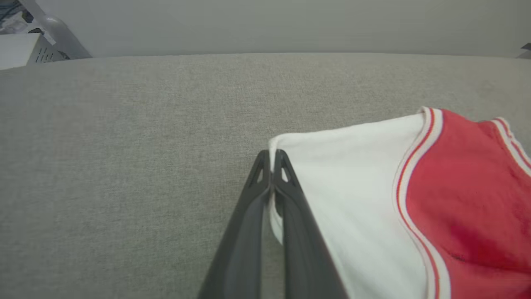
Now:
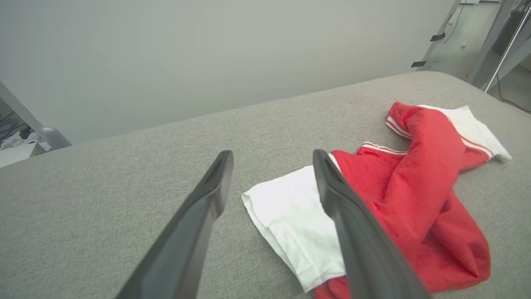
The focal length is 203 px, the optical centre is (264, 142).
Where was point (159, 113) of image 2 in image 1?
[195, 27]
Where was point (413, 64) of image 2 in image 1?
[524, 46]
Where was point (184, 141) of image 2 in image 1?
[250, 98]
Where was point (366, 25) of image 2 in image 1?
out of view
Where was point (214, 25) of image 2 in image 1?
out of view
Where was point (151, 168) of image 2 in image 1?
[203, 135]
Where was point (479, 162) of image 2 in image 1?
out of view
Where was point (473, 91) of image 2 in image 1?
out of view
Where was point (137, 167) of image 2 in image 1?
[182, 129]
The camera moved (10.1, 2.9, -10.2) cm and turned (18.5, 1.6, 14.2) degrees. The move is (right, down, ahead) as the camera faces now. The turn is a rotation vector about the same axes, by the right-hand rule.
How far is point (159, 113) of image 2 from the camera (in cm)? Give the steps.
In image 1: (195, 27)
Lens distortion: small
With the camera's turn undone = (195, 27) rotated by (-18.5, -1.6, -14.2) degrees = (180, 119)
Shift in x = 180 - 159 = 21 px
Pixels from centre = 180 - 264 = -84 px
Depth = (focal length * move right - pixels from centre * move ahead) / shift = (203 * 10.1 - (-84) * (-10.2)) / 21 = (2050.3 - 856.8) / 21 = 1193.5 / 21 = 56.8 cm
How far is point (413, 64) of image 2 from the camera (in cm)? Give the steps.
In image 1: (524, 46)
Lens distortion: too large to triangulate
Estimated depth: about 70.4 cm
